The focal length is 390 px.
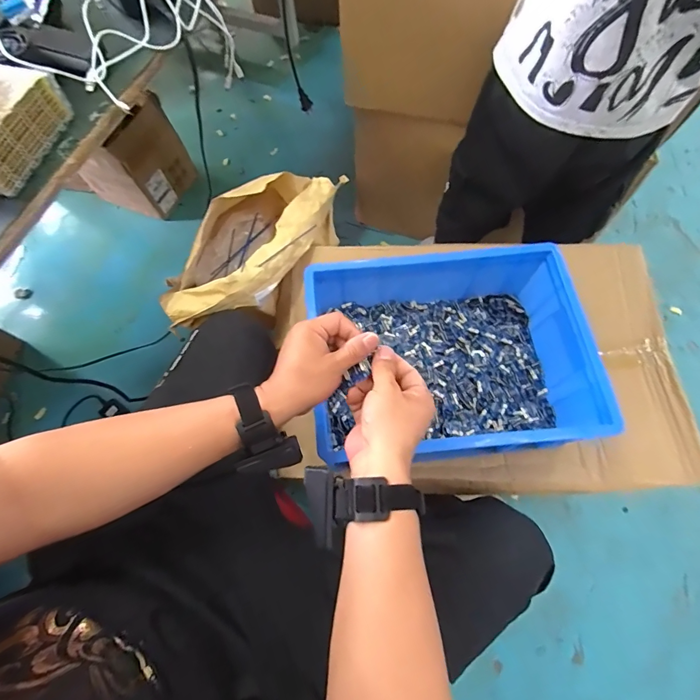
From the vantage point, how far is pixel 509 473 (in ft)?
2.03

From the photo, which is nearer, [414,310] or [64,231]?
[414,310]

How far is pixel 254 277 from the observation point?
649mm

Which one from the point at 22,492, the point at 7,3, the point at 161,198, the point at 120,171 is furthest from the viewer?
the point at 161,198

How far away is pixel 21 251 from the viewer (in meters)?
1.29

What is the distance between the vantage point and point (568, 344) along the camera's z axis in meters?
0.60

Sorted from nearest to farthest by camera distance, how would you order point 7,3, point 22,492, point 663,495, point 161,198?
point 22,492, point 7,3, point 663,495, point 161,198

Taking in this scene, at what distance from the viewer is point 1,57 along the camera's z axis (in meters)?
0.44

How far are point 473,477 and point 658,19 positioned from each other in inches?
24.69

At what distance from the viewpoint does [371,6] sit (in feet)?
2.53

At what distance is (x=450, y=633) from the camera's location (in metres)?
0.46

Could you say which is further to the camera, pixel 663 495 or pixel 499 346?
pixel 663 495

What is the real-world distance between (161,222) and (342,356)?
1151 mm

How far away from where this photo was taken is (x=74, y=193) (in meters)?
1.33

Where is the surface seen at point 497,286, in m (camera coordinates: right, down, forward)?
(0.262, -0.113, 0.702)

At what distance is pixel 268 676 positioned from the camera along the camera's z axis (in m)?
0.37

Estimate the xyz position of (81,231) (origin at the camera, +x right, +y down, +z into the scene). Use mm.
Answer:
(-918, -404, 1345)

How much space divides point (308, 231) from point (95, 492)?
548 millimetres

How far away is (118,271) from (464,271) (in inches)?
45.02

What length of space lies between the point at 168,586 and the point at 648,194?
65.56 inches

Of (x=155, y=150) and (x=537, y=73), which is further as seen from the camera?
(x=155, y=150)

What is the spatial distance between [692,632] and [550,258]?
0.99m

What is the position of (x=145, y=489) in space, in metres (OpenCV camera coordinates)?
(-0.193, 0.131, 0.371)
